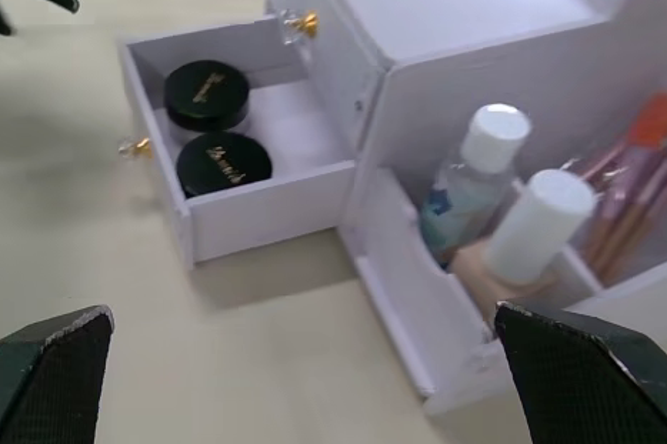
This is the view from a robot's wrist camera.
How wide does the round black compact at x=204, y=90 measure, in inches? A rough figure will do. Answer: ~2 inches
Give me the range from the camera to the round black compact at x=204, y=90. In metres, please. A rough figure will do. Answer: ~0.34 metres
